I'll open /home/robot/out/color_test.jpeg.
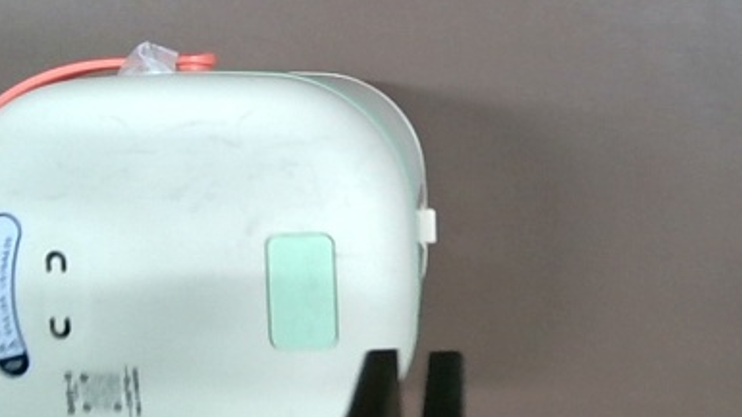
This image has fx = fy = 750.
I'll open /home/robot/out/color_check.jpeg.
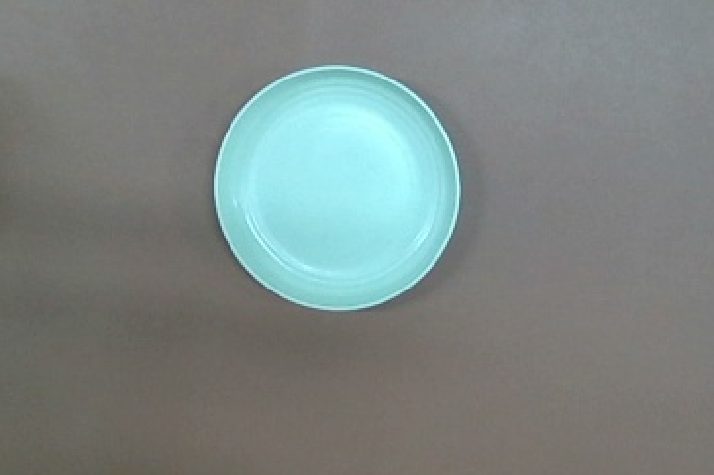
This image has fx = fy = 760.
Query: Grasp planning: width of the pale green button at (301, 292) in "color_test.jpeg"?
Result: The pale green button at (301, 292) in "color_test.jpeg": about 2.6 cm.
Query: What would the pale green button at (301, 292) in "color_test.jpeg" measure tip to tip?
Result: That's around 4.6 cm.
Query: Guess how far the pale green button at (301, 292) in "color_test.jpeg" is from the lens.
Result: That's 28.0 cm.
